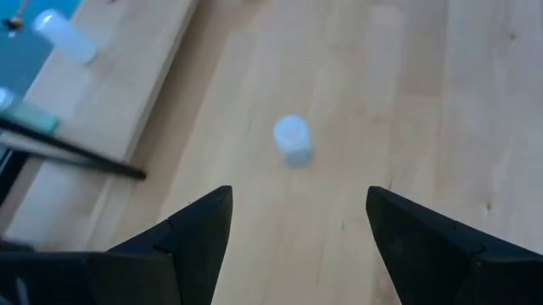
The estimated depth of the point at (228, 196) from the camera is 0.102 m.
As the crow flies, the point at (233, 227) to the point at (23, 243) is 0.269 m.
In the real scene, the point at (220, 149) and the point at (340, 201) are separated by 0.152 m, point to point.
